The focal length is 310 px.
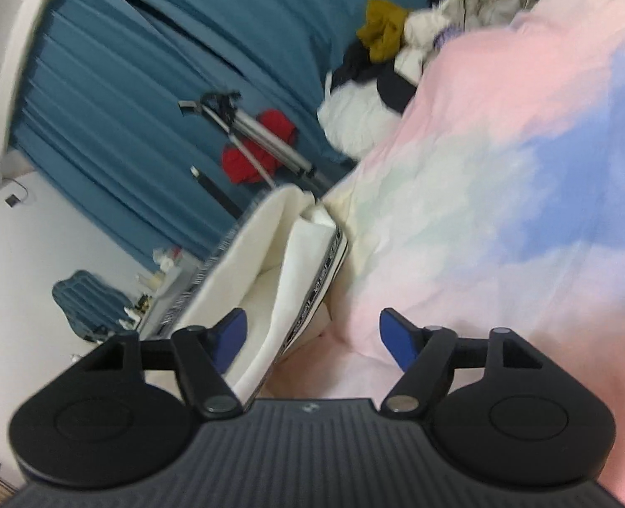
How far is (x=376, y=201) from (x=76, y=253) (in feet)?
6.370

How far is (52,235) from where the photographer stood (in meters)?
1.462

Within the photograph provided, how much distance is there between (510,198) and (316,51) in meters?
1.283

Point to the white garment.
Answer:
[290, 270]

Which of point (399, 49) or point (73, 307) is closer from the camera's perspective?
point (399, 49)

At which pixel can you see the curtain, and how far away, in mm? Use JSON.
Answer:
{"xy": [161, 65], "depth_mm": 1217}

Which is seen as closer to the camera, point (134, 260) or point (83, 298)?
point (83, 298)

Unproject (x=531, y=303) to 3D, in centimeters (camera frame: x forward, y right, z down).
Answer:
(17.3, 15.1, 3.6)

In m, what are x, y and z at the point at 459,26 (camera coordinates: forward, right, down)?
(0.655, 0.434, -0.662)

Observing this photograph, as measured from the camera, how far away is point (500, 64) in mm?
281

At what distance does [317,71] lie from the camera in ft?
4.030

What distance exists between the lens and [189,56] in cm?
120.0

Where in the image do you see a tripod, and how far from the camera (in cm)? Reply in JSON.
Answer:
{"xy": [257, 132], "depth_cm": 118.9}

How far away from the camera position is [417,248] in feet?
1.000

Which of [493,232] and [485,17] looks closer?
[493,232]

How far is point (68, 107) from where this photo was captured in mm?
1300

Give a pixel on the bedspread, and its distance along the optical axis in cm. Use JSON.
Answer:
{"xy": [495, 169], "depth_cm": 25.2}

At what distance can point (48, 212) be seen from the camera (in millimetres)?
1500

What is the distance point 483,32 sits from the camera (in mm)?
347

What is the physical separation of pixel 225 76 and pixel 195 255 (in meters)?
1.088

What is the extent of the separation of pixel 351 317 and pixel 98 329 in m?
1.653
